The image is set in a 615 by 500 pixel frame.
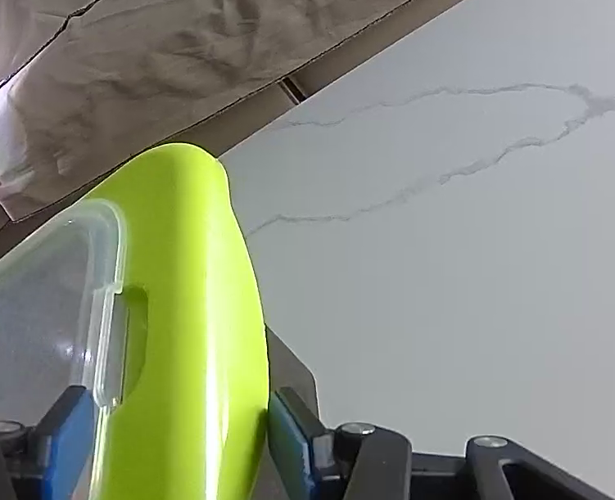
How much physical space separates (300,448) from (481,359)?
8.54 inches

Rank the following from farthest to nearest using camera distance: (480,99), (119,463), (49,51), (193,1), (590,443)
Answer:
(49,51), (193,1), (480,99), (590,443), (119,463)

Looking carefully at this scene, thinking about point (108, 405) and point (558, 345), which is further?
point (558, 345)

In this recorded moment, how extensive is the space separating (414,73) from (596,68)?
16.4 centimetres

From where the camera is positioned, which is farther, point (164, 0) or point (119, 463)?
point (164, 0)

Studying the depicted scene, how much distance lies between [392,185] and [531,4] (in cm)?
20.9

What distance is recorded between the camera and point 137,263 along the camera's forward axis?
160mm

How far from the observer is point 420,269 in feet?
1.18

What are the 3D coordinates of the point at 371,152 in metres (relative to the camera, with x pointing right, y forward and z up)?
(0.050, 0.459, 0.073)

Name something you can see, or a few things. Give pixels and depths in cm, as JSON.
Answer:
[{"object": "table", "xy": [545, 281], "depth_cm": 30.4}, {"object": "green box", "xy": [185, 265], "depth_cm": 15.0}]

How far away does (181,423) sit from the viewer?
11.9cm

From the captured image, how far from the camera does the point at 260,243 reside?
469 mm

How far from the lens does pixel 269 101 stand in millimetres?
993

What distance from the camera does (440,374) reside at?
30.8 centimetres

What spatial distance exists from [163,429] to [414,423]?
0.672 feet

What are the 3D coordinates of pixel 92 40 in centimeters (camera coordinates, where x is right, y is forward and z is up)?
(-39.0, 104.1, 39.8)

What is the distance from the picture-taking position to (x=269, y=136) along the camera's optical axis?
22.04 inches

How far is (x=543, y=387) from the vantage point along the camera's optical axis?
270 mm
